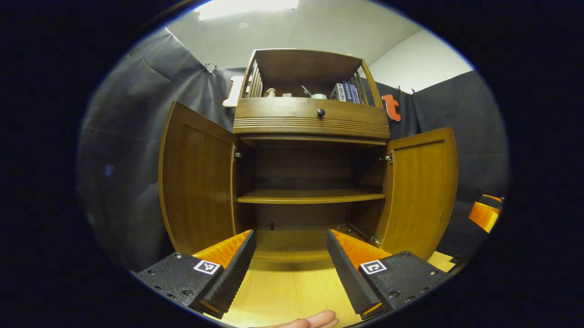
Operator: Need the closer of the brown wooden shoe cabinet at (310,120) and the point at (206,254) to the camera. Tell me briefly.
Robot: It's the point at (206,254).
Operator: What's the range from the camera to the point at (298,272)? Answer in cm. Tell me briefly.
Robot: Around 43.2 cm.
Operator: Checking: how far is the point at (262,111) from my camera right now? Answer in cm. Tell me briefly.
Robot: The point at (262,111) sits about 41.9 cm away.
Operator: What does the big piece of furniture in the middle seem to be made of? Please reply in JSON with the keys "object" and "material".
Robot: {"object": "cabinet", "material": "wood"}
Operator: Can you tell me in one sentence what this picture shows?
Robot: A fisheye view shows a brown wooden cabinet with its two lower doors open, dark cloth hanging around it, and a pair of black and orange gripper fingers in front.
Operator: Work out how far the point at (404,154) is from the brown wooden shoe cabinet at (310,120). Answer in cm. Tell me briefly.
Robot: approx 32.2 cm
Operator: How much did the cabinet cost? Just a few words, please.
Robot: Can't tell from the photo.
